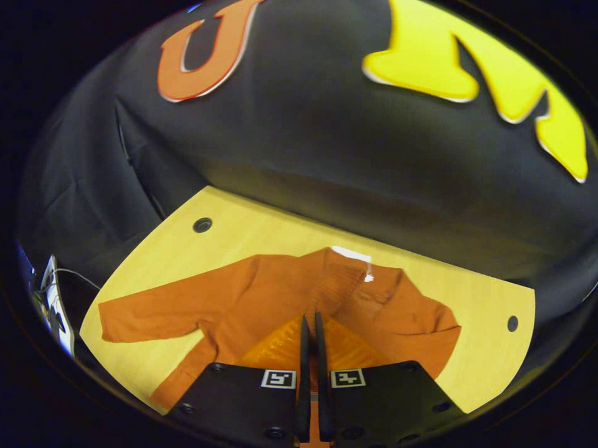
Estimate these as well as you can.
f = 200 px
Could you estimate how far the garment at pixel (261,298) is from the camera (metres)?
Roughly 0.328 m.

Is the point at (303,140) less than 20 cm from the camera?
No

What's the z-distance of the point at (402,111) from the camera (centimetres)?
Close to 17.0 cm.

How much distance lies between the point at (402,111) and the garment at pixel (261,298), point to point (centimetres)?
I'd say 37.8 cm.

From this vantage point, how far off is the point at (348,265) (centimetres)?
It's roughly 37.8 cm from the lens.

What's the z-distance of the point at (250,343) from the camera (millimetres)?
266 mm, roughly.

